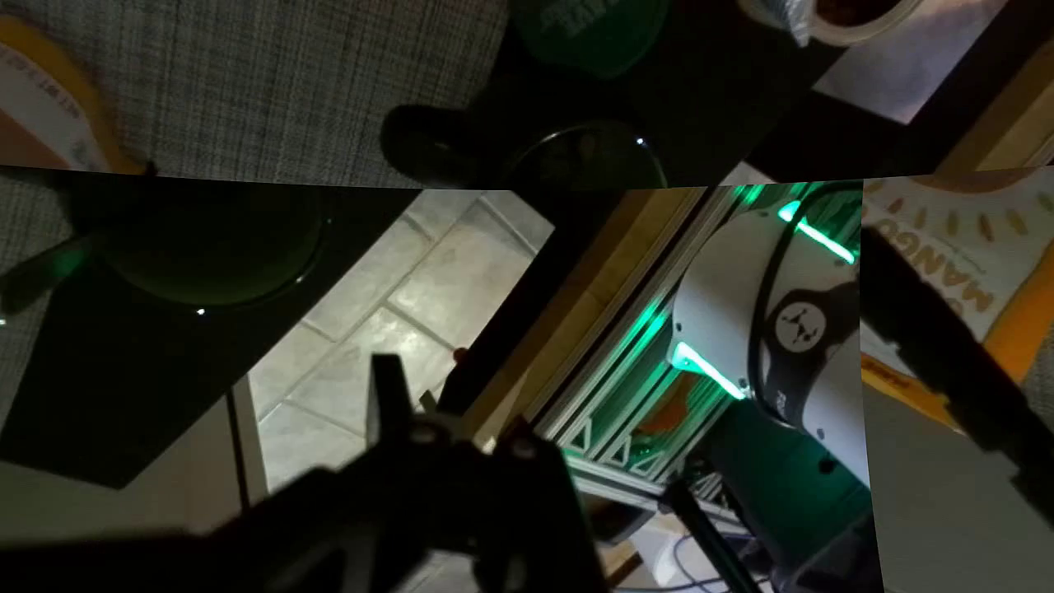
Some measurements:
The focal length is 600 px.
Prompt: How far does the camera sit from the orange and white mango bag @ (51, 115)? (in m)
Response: ~0.250 meters

